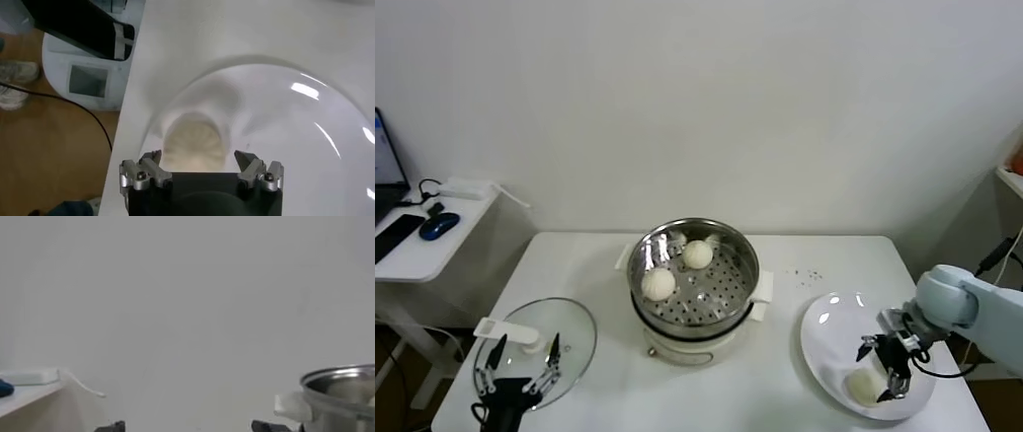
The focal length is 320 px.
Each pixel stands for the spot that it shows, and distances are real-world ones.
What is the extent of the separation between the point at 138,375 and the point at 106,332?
0.119 meters

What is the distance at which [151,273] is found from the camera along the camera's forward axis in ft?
2.314

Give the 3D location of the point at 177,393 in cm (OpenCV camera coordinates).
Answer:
(-2.4, 15.6, 69.9)

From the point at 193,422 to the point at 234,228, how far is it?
16.99 inches

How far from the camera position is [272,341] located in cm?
69.4

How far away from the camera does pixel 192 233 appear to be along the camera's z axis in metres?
0.704

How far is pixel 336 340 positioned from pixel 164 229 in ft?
1.443

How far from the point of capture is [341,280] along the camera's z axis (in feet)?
2.265

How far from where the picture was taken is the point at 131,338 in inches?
27.71

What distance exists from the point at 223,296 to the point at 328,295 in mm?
221

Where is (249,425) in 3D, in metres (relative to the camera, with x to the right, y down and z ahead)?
(0.135, 0.225, 0.695)

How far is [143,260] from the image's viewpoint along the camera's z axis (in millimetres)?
707

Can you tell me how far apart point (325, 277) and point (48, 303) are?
607mm

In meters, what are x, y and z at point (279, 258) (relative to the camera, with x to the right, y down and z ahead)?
(0.194, -0.137, 0.696)

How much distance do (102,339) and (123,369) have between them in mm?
81

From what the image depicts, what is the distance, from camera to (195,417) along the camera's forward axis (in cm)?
69.8

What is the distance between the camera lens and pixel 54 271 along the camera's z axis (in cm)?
71.3

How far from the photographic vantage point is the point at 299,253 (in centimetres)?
69.4
